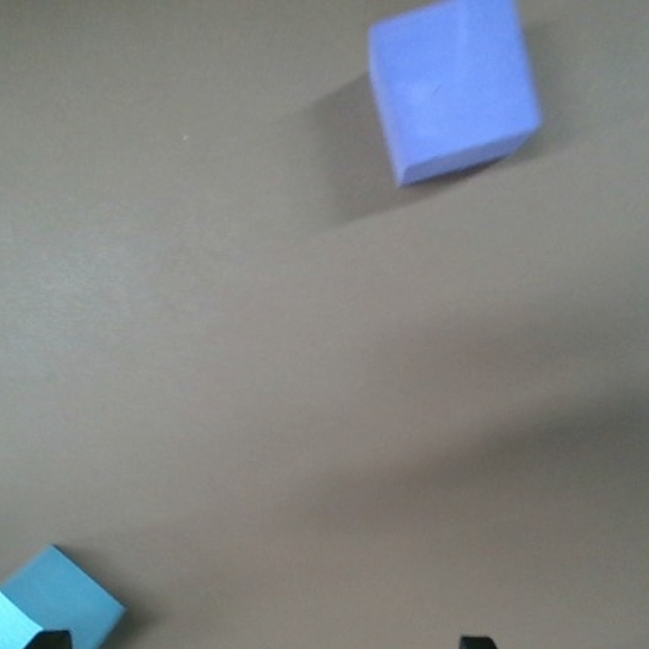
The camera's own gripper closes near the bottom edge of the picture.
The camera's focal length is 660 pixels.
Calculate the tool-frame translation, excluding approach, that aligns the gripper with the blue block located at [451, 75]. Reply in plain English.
Shift 7.1 centimetres right and 18.8 centimetres up.
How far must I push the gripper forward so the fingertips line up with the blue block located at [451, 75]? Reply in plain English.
Around 13.7 centimetres forward.
